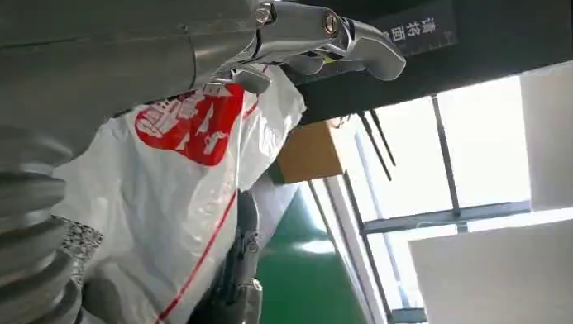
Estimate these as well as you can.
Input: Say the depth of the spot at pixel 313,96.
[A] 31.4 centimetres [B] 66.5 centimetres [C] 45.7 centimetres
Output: C
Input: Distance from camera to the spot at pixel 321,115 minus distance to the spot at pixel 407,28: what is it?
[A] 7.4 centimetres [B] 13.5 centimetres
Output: A
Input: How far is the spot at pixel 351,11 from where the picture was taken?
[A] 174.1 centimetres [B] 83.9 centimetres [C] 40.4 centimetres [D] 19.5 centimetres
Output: C
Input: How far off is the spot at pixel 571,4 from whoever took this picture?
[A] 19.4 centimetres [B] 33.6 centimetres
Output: B
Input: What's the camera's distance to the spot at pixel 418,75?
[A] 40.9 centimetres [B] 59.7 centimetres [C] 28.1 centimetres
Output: A
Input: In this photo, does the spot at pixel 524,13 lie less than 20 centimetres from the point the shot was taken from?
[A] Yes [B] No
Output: B
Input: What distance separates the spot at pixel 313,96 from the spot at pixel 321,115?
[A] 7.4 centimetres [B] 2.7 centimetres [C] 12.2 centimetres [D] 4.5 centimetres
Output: B
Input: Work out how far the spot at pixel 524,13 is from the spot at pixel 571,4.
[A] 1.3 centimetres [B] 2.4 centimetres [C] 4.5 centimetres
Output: C
